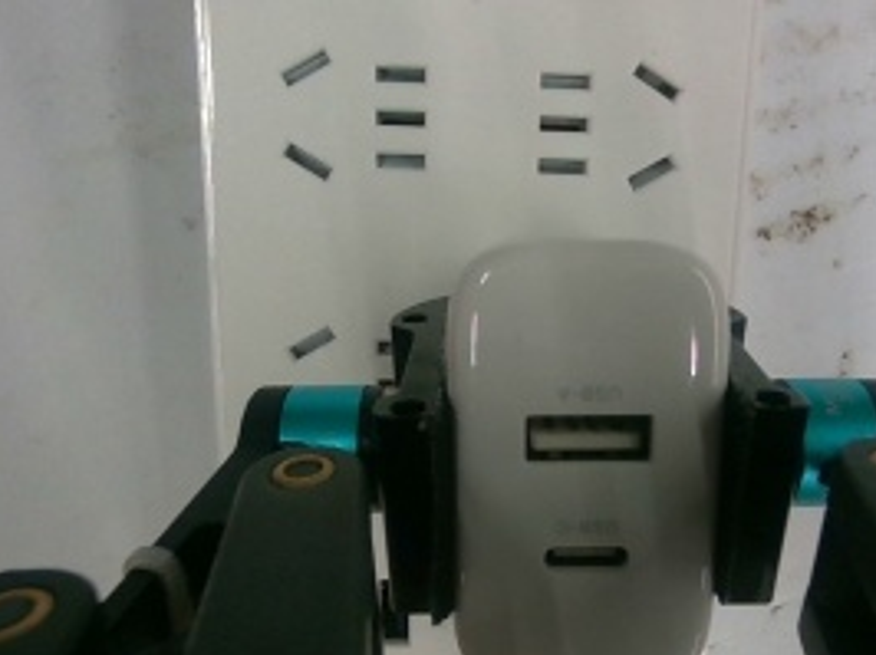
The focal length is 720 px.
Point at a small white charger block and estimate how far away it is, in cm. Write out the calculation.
Pixel: (587, 337)
Edge pixels: (459, 465), (719, 465)
Apparent span = 719 - 459 = 260 px
Real span ≈ 3.1 cm
Distance = focal length × real span / apparent span = 720 × 3.1 / 260 = 8.6 cm
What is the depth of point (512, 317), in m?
0.083
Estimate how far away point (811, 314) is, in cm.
15.0
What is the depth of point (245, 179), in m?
0.111
